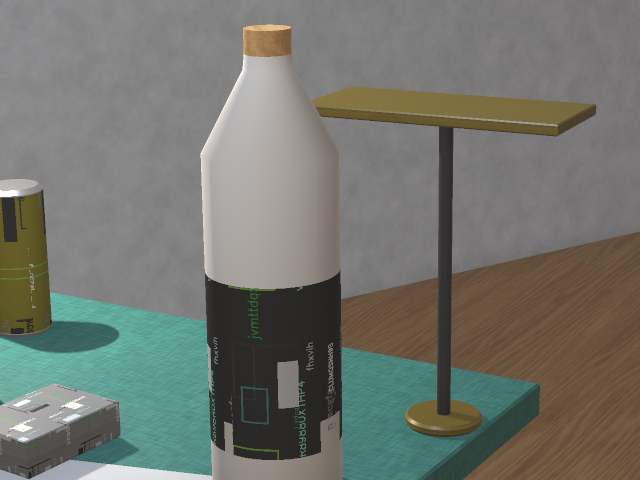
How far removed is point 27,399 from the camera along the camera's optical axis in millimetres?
1086

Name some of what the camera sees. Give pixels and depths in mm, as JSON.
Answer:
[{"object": "box", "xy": [53, 428], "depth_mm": 1032}]

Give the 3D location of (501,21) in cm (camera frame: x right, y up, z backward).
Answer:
(50.8, 61.2, -413.1)

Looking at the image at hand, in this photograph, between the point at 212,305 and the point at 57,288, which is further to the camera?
the point at 57,288

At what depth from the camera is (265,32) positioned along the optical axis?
0.901 meters

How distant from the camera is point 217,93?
3.653 metres

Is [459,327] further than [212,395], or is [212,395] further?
[459,327]

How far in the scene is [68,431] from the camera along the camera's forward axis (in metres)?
1.042

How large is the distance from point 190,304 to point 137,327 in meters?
2.417

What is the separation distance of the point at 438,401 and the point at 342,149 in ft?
9.298

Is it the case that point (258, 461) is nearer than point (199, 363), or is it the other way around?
point (258, 461)

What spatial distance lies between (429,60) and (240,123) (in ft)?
10.355

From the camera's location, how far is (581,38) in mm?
4321

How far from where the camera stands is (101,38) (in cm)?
344.1

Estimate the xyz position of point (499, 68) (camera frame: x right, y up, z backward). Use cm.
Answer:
(50.7, 48.4, -416.4)

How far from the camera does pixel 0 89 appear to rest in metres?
3.325

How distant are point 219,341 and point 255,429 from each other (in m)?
0.061

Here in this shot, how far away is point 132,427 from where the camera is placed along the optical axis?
110.6cm
